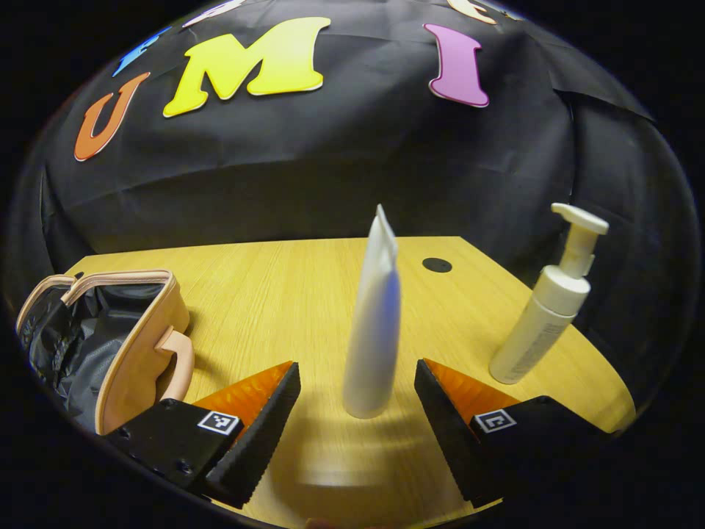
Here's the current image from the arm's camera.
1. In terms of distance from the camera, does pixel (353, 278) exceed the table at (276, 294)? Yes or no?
yes
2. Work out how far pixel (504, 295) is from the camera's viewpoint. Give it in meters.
0.282 m
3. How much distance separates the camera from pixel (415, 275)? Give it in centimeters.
33.1 cm
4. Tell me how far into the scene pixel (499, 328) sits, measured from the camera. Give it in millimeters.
224 mm
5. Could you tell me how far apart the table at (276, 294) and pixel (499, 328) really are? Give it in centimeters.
27.5 cm
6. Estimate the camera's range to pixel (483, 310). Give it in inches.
10.0 in
